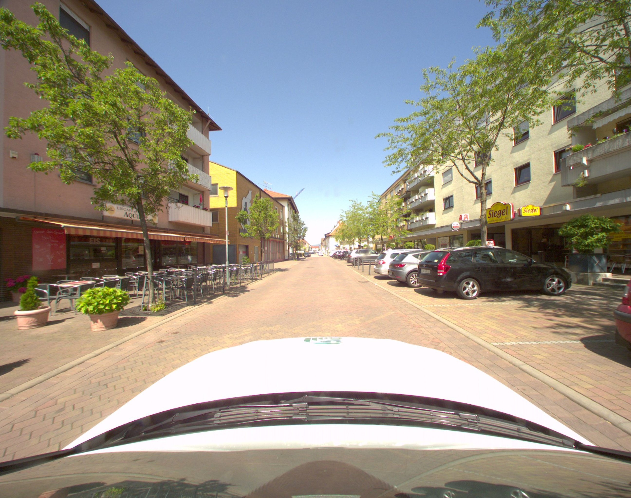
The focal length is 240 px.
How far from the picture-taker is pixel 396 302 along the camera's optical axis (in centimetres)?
706

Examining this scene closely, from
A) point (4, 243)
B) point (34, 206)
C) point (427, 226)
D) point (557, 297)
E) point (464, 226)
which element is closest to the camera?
point (557, 297)

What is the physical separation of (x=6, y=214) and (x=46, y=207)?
1.53 m

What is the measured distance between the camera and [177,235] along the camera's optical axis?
14.9 m

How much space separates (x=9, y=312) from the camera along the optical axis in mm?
6277

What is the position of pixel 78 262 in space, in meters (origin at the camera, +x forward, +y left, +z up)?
(9.83, 10.05, -0.63)

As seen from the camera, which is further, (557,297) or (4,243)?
(4,243)

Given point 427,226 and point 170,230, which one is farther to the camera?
point 427,226

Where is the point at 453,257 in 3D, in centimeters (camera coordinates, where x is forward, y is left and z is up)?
(697, -395, -29)

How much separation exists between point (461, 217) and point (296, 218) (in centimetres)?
2884

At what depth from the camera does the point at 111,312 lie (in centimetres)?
479

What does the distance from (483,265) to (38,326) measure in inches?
430

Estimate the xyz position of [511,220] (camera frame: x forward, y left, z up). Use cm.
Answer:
(1334, -1082, 153)

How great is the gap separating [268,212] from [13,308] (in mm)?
14425

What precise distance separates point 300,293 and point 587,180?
13.1 metres

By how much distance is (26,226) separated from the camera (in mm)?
8154

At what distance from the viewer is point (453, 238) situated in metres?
24.3

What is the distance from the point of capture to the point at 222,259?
2446cm

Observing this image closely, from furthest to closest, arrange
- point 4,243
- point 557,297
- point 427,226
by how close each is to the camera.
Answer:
point 427,226 > point 4,243 > point 557,297

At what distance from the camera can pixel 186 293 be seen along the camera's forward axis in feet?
26.4

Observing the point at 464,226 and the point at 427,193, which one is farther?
the point at 427,193

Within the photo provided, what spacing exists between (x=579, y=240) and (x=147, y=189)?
574 inches

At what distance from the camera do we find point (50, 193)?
29.2ft
